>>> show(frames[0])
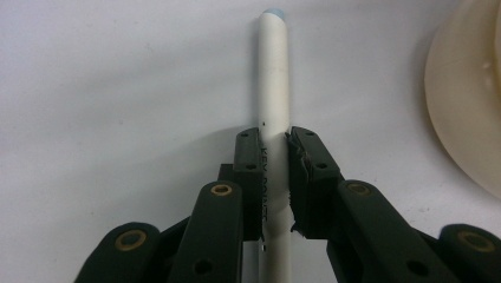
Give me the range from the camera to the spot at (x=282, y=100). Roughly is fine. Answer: Looks like 0.09 m.
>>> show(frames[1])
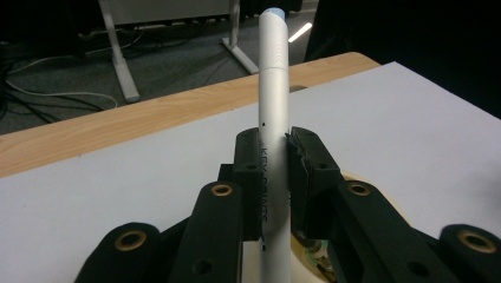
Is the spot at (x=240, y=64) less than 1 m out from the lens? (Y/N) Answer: N
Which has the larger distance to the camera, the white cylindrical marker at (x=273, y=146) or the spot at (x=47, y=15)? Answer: It's the spot at (x=47, y=15).
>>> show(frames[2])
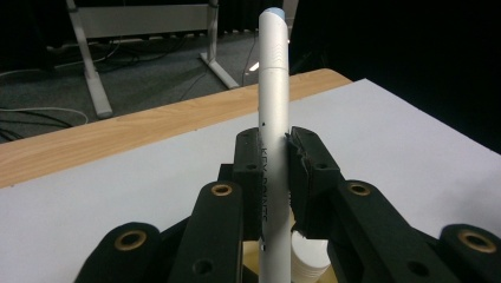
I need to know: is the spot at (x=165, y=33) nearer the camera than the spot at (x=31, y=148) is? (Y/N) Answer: N
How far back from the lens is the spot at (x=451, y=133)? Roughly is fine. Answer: The camera is 0.44 m from the spot at (x=451, y=133).
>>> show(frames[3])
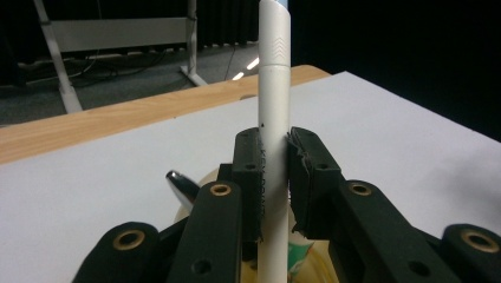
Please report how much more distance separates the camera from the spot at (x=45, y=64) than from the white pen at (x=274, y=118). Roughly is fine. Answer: Around 1.56 m, I think.
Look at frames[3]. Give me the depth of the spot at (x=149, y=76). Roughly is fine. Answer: Roughly 1.78 m.
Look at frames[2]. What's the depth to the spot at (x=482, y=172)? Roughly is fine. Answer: 0.37 m.
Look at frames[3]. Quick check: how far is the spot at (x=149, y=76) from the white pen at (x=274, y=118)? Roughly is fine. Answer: Just about 1.89 m.
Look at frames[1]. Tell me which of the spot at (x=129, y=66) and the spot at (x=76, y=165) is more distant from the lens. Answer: The spot at (x=129, y=66) is farther.
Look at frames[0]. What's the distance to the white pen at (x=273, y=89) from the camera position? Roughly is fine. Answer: Roughly 0.09 m from the viewpoint.
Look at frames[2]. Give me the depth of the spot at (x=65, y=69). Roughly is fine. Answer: 1.55 m or so.
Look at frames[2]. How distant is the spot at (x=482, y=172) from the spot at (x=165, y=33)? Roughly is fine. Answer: I'd say 2.14 m.
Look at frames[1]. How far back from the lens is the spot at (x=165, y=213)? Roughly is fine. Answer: It's 0.25 m away.
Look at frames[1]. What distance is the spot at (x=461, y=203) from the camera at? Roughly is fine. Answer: Approximately 0.30 m.
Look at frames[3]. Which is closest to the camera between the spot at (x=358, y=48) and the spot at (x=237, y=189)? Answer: The spot at (x=237, y=189) is closer to the camera.
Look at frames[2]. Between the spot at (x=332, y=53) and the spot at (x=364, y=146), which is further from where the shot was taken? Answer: I'd go with the spot at (x=332, y=53).
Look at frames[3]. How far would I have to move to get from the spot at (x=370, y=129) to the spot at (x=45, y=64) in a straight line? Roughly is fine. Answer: About 2.04 m.
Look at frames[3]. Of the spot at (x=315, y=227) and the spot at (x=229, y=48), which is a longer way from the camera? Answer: The more distant is the spot at (x=229, y=48).
